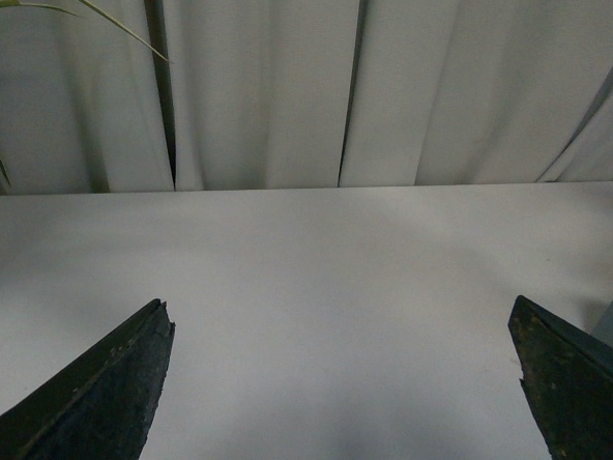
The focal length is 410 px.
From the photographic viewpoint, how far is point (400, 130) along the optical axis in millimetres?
500

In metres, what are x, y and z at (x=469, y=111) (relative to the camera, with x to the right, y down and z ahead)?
(0.199, -0.145, 0.509)

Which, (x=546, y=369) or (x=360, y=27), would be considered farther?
(x=360, y=27)

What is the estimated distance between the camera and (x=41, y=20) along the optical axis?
386 millimetres

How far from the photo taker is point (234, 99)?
0.468m

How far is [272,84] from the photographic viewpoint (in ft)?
1.506

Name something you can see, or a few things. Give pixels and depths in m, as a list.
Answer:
- white curtain (266,83): 0.461 m

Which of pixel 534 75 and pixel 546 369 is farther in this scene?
pixel 534 75

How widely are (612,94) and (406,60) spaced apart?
27.4cm

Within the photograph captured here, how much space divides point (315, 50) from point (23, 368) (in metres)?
0.389

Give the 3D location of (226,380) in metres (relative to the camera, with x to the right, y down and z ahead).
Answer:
(-0.060, 0.112, 0.304)

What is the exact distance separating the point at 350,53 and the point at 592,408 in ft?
1.387

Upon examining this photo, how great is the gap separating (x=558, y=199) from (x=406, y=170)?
0.217 meters

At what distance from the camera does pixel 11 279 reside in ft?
1.250

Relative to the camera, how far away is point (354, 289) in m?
0.397

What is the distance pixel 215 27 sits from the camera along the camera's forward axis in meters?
0.416

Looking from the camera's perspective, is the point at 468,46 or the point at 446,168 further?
the point at 446,168

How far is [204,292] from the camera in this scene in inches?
15.05
